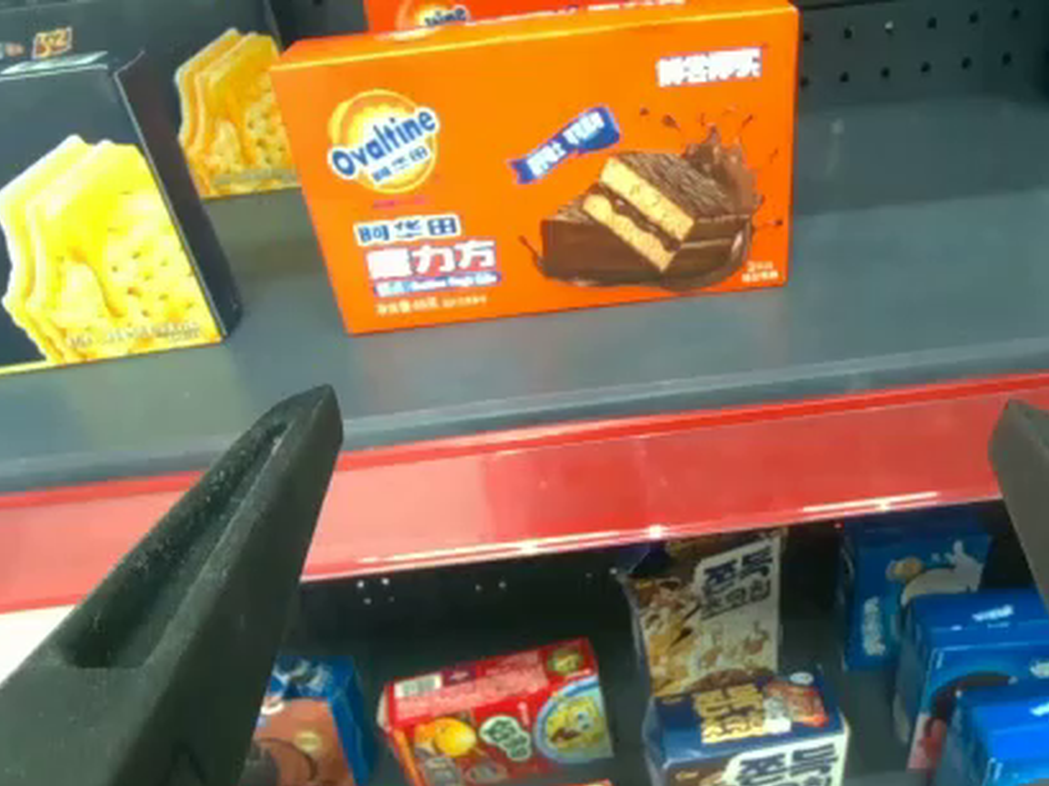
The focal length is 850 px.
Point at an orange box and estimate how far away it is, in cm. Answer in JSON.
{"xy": [543, 157], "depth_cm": 29.1}
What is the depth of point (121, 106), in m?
0.28
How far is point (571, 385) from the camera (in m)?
0.29
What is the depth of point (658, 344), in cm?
30.5
